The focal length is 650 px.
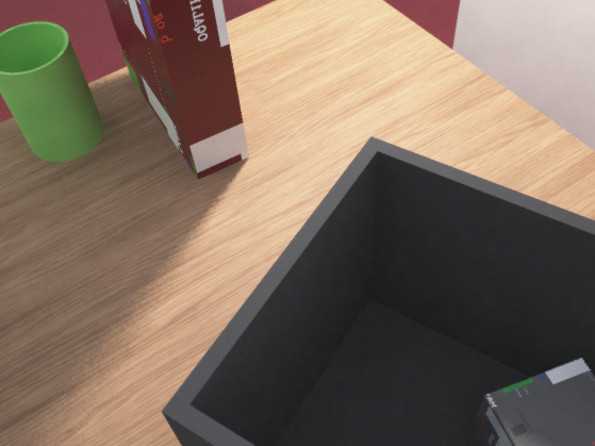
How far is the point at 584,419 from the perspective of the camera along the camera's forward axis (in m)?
0.365

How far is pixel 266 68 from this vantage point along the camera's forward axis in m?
0.703

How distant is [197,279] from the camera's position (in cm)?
53.9

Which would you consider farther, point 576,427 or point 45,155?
point 45,155

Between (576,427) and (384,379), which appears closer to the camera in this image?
(576,427)

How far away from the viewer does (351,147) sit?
0.622m

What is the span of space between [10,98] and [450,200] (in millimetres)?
411

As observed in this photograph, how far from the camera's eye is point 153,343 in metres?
0.504

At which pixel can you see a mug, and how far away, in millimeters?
(45, 91), 569 millimeters

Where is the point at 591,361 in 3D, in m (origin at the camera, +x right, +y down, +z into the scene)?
(0.187, 0.088, 0.414)

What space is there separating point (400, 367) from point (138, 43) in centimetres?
35.5

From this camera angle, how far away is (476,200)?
1.202ft

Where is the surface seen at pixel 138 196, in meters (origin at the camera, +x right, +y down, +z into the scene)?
(-0.148, -0.025, 0.600)

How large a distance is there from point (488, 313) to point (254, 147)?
0.950ft

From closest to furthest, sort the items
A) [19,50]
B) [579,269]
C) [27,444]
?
1. [579,269]
2. [27,444]
3. [19,50]

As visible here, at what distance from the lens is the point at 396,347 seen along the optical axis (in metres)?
0.486

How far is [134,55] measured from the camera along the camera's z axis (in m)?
0.622

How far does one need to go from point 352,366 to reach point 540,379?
14.2 cm
